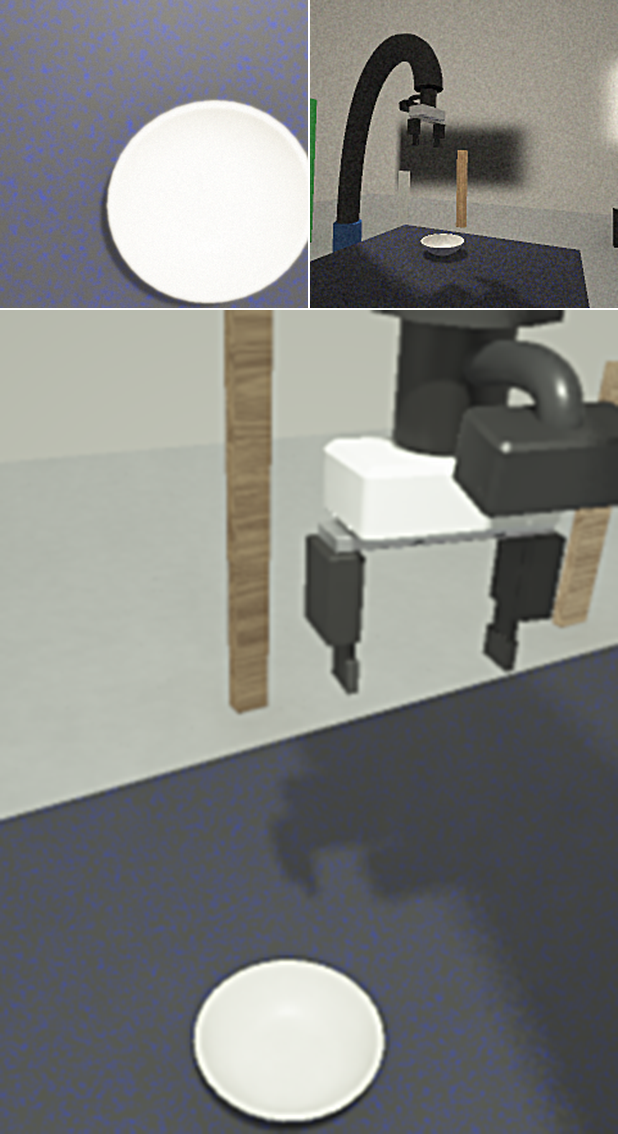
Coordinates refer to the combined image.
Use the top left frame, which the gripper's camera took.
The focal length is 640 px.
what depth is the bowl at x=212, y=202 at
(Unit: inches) ~14.6 inches
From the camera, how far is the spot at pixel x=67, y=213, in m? ~0.372 metres
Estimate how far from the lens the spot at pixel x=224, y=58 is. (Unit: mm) ~362 millimetres
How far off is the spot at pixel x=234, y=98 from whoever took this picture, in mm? ~366 millimetres
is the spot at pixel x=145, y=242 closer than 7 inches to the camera No
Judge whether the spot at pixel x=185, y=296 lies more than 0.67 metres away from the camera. No
